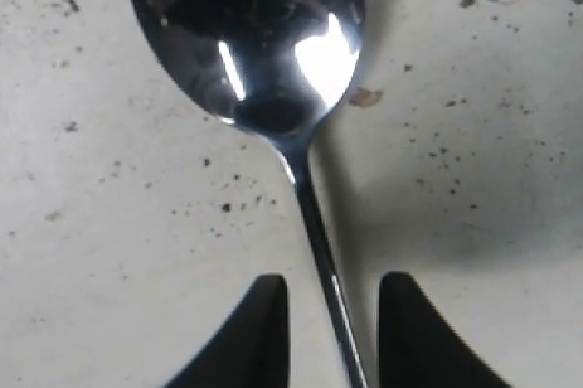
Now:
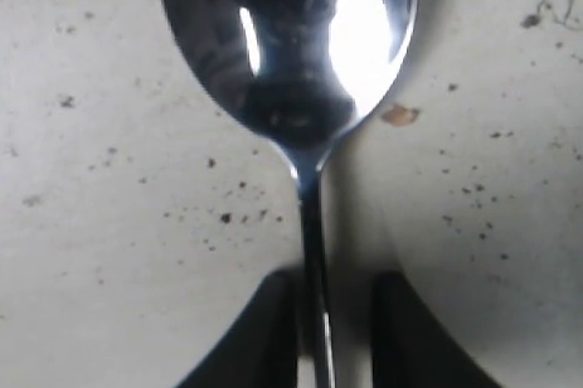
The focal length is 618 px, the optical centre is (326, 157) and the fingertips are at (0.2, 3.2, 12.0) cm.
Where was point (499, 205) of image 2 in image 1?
[463, 163]
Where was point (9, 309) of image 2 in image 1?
[48, 312]
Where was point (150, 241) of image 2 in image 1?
[163, 236]
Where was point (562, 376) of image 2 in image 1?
[538, 301]
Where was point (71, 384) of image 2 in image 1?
[111, 369]
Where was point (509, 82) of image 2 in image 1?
[456, 56]
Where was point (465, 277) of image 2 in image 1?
[442, 229]
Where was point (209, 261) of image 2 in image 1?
[217, 246]
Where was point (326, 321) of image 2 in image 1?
[334, 281]
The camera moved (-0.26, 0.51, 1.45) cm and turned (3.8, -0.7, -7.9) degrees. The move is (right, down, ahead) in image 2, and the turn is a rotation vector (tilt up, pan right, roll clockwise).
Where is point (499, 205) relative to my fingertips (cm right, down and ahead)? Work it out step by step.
Match in image 1: (463, 163)
Lens distortion: small
With the camera's turn undone = (463, 163) rotated by (-3.8, 0.7, 7.9) degrees = (466, 223)
Disparity in x = 466 - 499 = -33 px
Pixels from centre = 466 - 326 = 140 px
Depth = (focal length * move right - pixels from centre * move ahead) / disparity = (618 * (-0.26) - 140 * 1.45) / (-33) = (-160.68 - 203) / (-33) = -363.68 / (-33) = 11.0 cm
Right of the camera = (x - centre x) * depth / focal length = (499 - 326) * 11.0 / 618 = 3.1 cm
Down from the camera = (y - centre y) * depth / focal length = (205 - 157) * 11.0 / 618 = 0.9 cm
From the fingertips = (right, down, depth) - fingertips = (3.1, 0.9, 11.0) - (0.2, 3.2, 12.0) = (2.9, -2.3, -1.0) cm
Between the fingers? no
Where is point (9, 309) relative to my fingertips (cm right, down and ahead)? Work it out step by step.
Match in image 1: (48, 312)
Lens distortion: small
With the camera's turn undone = (48, 312) rotated by (-3.8, 0.7, 7.9) degrees = (31, 315)
Disparity in x = 31 - 9 = 22 px
Pixels from centre = 31 - 326 = -295 px
Depth = (focal length * move right - pixels from centre * move ahead) / disparity = (618 * (-0.26) - (-295) * 1.45) / 22 = (-160.68 - (-427.75)) / 22 = 267.07 / 22 = 12.1 cm
Right of the camera = (x - centre x) * depth / focal length = (9 - 326) * 12.1 / 618 = -6.2 cm
Down from the camera = (y - centre y) * depth / focal length = (309 - 157) * 12.1 / 618 = 3.0 cm
From the fingertips = (right, down, depth) - fingertips = (-6.2, 3.0, 12.1) - (0.2, 3.2, 12.0) = (-6.4, -0.2, 0.1) cm
Between the fingers? no
